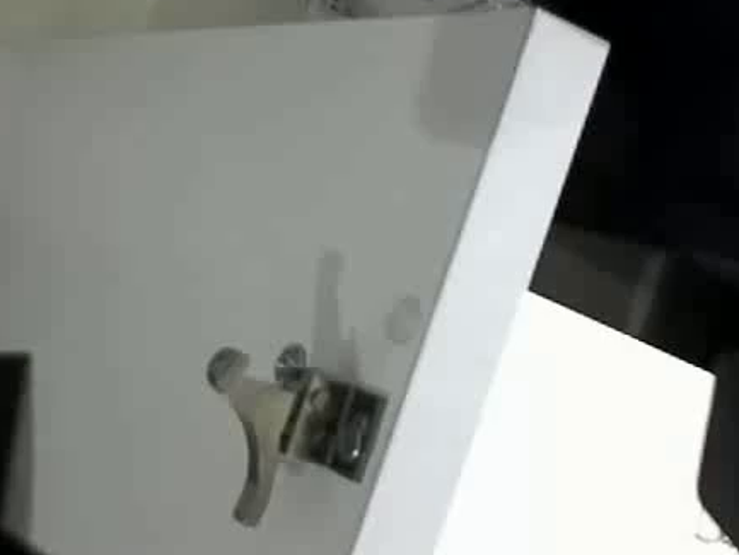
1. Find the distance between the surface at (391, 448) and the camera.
~22.7 cm
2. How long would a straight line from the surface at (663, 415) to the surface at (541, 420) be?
~26.7 cm
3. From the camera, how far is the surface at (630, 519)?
~133.6 cm
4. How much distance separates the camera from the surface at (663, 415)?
~137.6 cm
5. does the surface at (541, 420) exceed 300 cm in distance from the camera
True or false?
false
